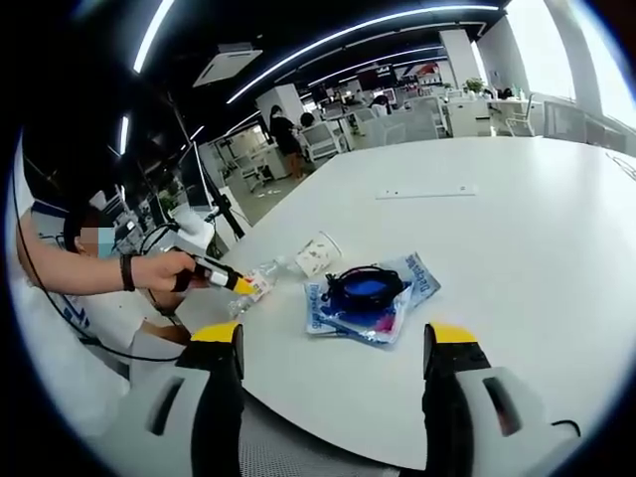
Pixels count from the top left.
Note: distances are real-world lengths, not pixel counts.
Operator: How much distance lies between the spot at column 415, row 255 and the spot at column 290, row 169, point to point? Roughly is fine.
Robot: 4266 mm
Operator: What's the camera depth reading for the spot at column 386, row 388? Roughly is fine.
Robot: 201 mm
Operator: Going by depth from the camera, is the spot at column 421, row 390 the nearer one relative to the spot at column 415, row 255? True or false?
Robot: true
